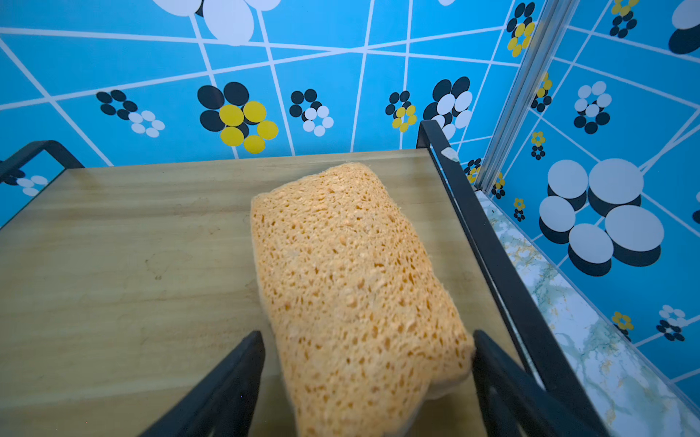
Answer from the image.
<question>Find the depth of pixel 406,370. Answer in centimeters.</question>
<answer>8.1 centimeters</answer>
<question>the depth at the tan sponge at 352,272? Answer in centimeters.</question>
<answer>10.2 centimeters</answer>
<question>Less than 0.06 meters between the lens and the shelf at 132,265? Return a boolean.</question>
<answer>false</answer>
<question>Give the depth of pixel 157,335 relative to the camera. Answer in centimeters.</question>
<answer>11.4 centimeters</answer>
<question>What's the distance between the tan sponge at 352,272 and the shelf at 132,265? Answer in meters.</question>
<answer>0.131 meters</answer>
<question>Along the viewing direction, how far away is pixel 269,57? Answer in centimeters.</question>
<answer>34.9 centimeters</answer>
